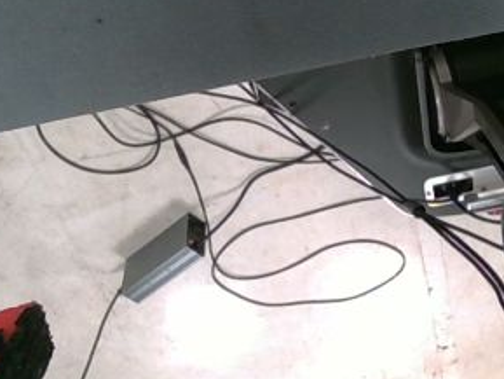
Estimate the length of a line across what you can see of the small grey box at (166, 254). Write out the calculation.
Real size ≈ 21.4 cm
Edge pixels: (123, 286), (205, 227)
Apparent size = √((205 - 123)² + (286 - 227)²) = 101 px
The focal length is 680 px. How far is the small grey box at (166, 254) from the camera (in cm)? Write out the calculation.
Distance = focal length × real size / apparent size = 680 × 21.4 / 101 = 144.1 cm
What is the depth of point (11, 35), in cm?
18.3
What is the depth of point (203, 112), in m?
1.22
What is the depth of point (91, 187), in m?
1.31
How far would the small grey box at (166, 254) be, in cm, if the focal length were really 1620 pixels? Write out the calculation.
Distance = focal length × real size / apparent size = 1620 × 21.4 / 101 = 343.2 cm
